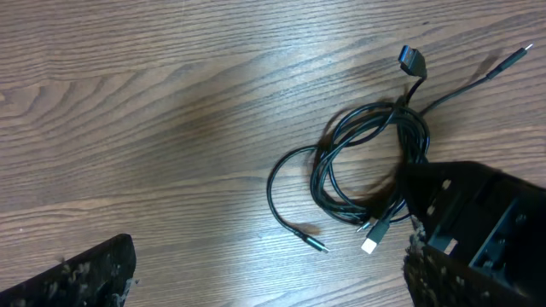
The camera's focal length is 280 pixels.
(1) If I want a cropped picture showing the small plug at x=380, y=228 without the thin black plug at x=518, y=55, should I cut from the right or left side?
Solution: right
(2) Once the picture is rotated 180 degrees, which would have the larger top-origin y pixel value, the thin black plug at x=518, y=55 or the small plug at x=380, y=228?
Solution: the thin black plug
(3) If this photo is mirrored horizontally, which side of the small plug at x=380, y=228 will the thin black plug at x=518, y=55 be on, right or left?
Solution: left
